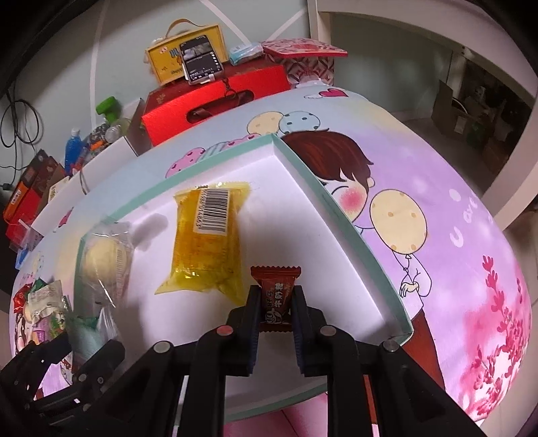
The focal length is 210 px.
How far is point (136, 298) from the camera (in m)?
0.170
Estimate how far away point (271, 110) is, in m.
0.286
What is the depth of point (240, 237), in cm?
18.5
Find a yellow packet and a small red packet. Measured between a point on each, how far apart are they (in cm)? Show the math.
Yellow packet: at (206, 260), depth ≈ 13.5 cm
Small red packet: at (277, 281), depth ≈ 11.6 cm
Gap in the image plane ≈ 4.9 cm
Depth gap = 13.5 - 11.6 = 1.9 cm
Straight-line distance = √(gap in the image plane² + depth gap²) = √(4.9² + 1.9²) = 5.3 cm
